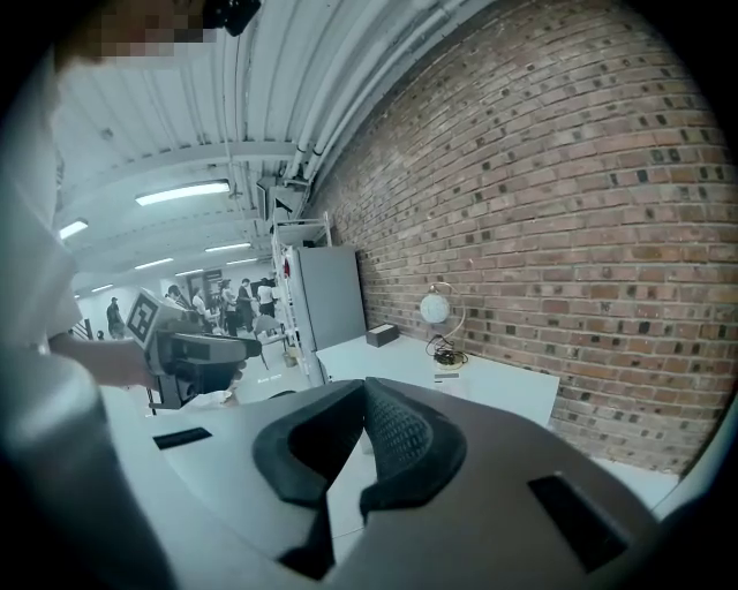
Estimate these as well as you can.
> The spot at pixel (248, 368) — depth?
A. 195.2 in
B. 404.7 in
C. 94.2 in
C
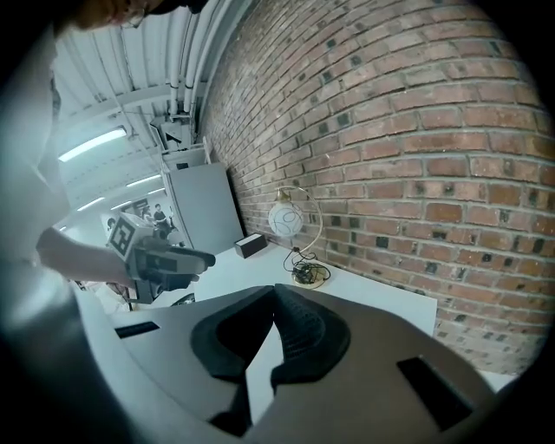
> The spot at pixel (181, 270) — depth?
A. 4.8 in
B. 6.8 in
B
